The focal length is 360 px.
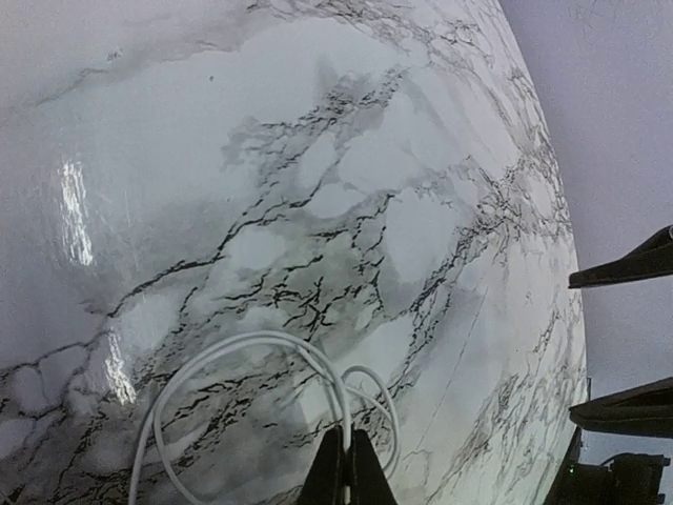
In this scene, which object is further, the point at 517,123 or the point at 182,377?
the point at 517,123

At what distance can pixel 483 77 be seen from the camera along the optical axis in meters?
0.267

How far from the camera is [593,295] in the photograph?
0.473m

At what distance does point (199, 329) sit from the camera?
9.3cm

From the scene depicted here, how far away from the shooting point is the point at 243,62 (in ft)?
0.364

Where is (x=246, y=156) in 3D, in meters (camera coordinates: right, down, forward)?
(-0.031, -0.033, 0.109)

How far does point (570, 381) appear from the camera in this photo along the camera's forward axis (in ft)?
1.204

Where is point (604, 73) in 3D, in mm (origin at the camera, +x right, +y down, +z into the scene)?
(388, -277, 379)

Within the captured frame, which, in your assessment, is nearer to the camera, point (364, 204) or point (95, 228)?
point (95, 228)

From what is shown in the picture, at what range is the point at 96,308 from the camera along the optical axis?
0.243ft

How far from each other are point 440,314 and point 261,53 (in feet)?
0.468

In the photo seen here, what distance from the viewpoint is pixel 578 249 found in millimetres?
475

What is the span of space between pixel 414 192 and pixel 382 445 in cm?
11.7

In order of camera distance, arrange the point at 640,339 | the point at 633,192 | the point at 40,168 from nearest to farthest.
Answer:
the point at 40,168
the point at 633,192
the point at 640,339

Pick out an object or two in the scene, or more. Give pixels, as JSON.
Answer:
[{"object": "pale white cable", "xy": [243, 339]}]

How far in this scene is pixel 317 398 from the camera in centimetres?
11.7

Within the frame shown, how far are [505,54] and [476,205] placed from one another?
266 mm

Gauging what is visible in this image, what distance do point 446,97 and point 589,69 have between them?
1.306ft
